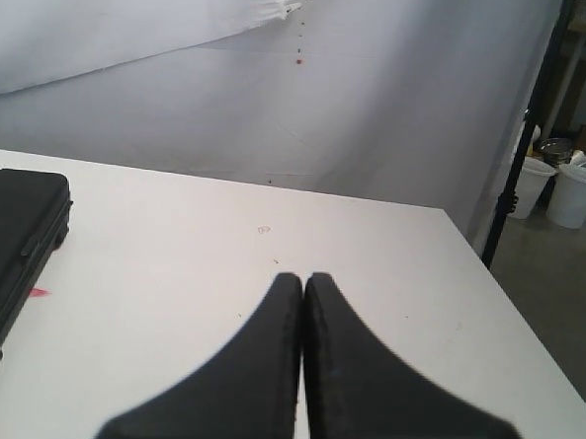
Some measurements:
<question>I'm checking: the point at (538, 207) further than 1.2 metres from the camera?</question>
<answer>yes</answer>
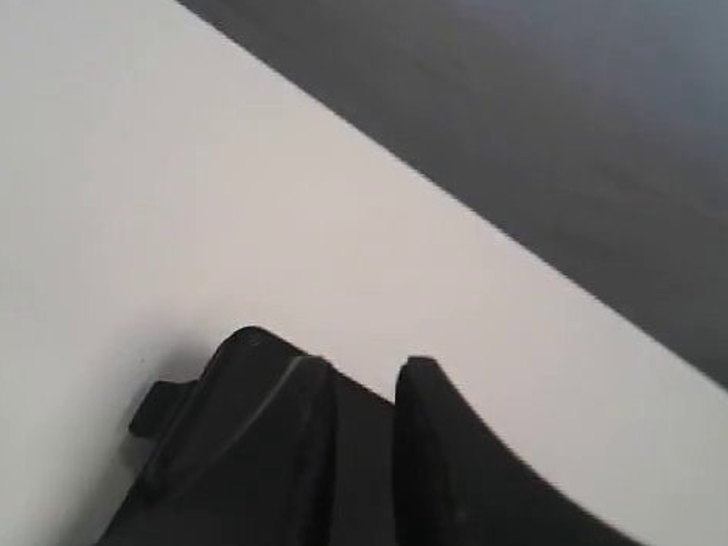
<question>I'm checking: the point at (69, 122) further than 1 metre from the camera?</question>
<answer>no</answer>
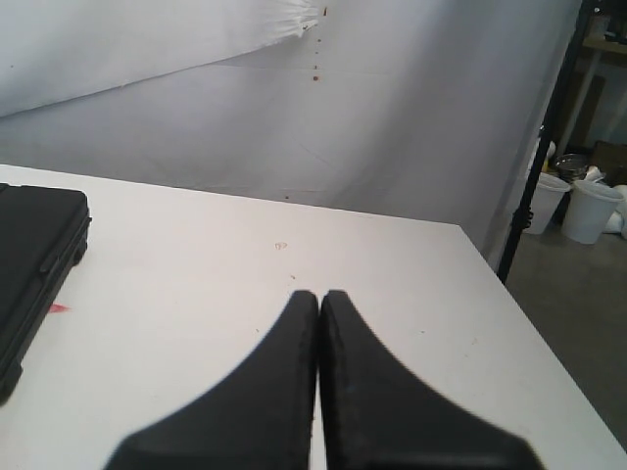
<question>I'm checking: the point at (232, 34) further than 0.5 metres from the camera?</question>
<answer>yes</answer>
